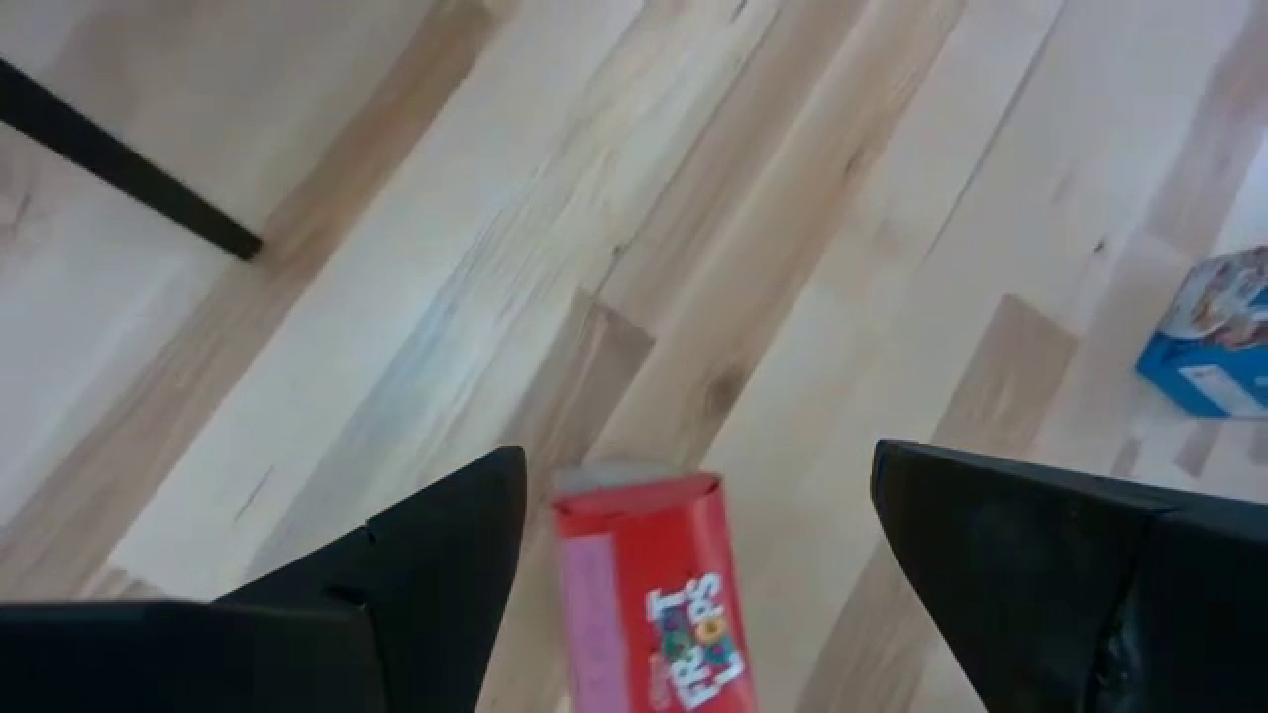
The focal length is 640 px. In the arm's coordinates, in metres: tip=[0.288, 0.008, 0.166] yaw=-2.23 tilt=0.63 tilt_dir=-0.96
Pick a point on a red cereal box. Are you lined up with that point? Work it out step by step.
Red cereal box: at (658, 654)
Where the gripper would land, going straight down: (646, 488)
Offset right in the picture ≈ 0.003 m
Offset up in the picture ≈ -0.037 m
Picture right, in the arm's axes = (cos(yaw), sin(yaw)) = (cos(-2.23), sin(-2.23)) = (-0.612, -0.790)
Picture up, in the arm's axes = (-sin(yaw), cos(yaw)) = (0.790, -0.612)
Move = offset right · picture right + offset up · picture up = 0.003 · (-0.612, -0.790) + (-0.037) · (0.790, -0.612) = (-0.031, 0.020) m
Goal = tip + move = (0.288, 0.008) + (-0.031, 0.020) = (0.257, 0.028) m
Distance to move = √((-0.031)² + 0.020²) = 0.037 m
Lined up (within 0.02 m)? 0.037 ≥ 0.02, so no
